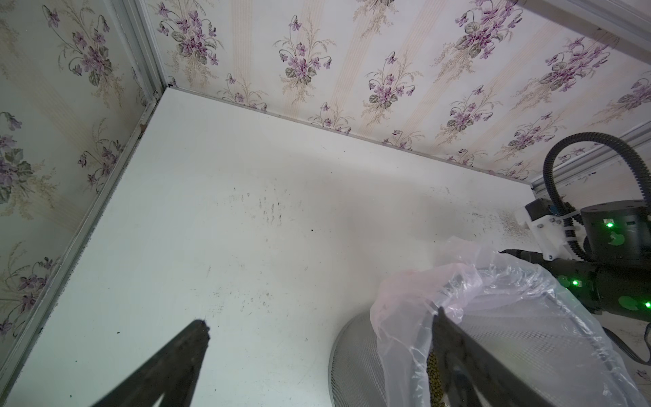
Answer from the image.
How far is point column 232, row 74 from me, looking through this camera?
0.516 meters.
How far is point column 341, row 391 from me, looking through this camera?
0.354 meters.
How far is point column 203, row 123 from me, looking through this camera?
0.504 meters.
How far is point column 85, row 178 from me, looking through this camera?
0.400 meters.
